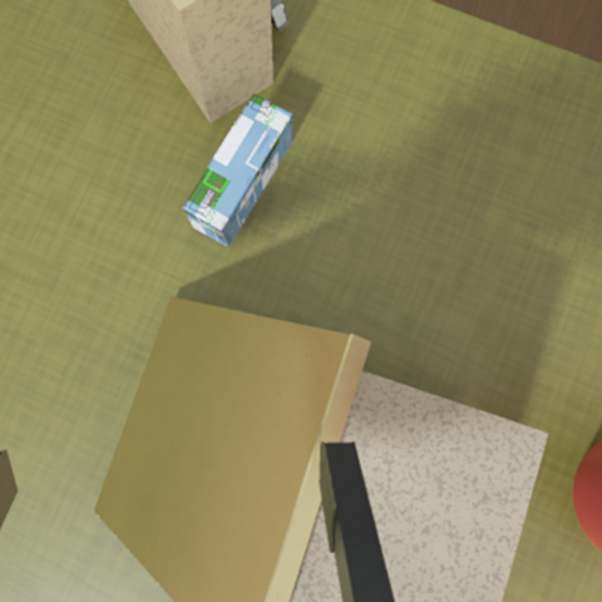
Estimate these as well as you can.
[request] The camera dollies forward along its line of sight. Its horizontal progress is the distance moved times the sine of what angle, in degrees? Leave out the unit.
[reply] 8
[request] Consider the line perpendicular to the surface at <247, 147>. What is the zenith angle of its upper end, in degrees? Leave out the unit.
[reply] 0
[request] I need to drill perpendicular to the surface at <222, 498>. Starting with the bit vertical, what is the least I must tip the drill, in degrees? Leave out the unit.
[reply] 50
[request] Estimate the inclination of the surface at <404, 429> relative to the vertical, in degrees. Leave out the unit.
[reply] 90
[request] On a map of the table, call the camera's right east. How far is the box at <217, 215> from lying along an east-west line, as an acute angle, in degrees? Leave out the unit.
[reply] 60
